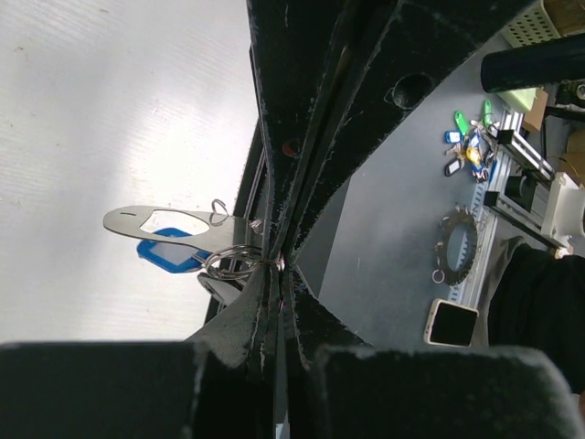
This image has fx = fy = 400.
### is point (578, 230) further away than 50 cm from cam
Yep.

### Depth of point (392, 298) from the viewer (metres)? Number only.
0.619

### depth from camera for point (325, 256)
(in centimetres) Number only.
51.6

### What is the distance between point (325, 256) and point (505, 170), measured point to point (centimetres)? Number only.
51.3

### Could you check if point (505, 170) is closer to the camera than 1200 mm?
Yep.

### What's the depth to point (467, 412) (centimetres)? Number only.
3.0

